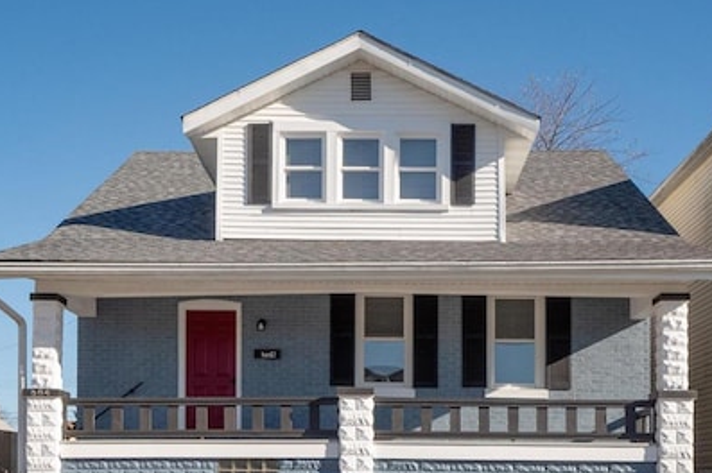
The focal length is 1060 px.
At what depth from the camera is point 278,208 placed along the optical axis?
14545 millimetres

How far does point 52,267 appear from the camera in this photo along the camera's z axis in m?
12.9

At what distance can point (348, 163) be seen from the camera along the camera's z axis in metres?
14.8

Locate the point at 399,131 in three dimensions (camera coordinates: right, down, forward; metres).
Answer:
(0.60, -1.45, 14.74)

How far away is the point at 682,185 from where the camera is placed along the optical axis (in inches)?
820

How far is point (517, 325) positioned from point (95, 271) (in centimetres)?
578

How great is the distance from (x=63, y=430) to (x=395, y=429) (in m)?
4.06

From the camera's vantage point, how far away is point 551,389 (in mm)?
14482

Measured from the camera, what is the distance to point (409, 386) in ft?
47.7

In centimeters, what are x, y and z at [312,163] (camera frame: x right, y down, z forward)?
(-60, -101, 1483)

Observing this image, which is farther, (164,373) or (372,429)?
(164,373)

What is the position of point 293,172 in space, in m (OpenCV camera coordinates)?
(-0.87, -0.88, 14.78)

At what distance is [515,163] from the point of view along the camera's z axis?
15.6m

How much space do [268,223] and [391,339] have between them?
236cm

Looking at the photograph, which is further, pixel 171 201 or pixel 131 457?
pixel 171 201

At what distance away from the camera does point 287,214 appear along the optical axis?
14579 mm

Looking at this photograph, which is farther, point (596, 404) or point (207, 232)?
point (207, 232)

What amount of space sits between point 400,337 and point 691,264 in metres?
4.07

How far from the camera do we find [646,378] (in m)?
14.6

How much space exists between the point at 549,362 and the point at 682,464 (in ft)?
8.90

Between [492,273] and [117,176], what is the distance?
7.30m
